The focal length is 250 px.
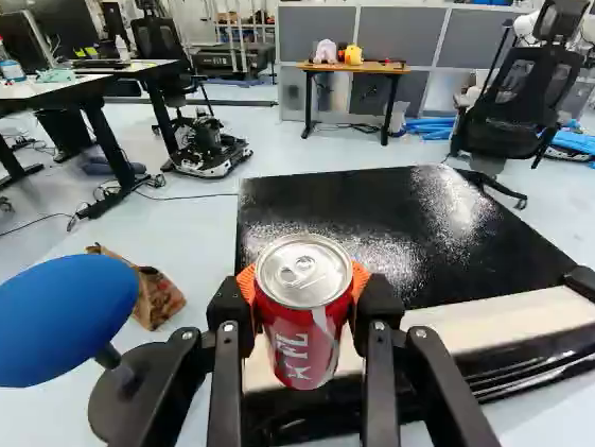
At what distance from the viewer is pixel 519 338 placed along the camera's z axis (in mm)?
255

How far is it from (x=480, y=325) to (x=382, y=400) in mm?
246

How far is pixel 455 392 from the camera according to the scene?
0.304ft

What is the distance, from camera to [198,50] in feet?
15.446

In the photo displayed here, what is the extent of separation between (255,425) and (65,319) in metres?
0.484

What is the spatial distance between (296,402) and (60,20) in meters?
2.341

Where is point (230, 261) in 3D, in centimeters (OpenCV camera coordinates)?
(-36.3, 20.9, 138.5)

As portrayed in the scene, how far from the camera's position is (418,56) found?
2590 millimetres

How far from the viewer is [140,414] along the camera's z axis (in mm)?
88

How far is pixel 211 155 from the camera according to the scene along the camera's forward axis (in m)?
2.123

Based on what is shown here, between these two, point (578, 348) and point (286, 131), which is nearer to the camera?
point (578, 348)

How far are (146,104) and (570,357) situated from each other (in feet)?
16.059

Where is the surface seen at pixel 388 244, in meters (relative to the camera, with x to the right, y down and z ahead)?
(0.135, 0.031, 0.370)

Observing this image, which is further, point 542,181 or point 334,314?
point 542,181

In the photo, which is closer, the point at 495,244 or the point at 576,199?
the point at 495,244

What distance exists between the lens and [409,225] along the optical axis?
1.324 feet

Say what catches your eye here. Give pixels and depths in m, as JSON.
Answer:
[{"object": "brown paper bag", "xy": [153, 295], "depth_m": 1.003}, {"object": "pale strip", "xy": [473, 325], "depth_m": 0.266}, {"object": "red drink can", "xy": [300, 343], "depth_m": 0.143}]

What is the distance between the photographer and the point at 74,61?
5.369 ft
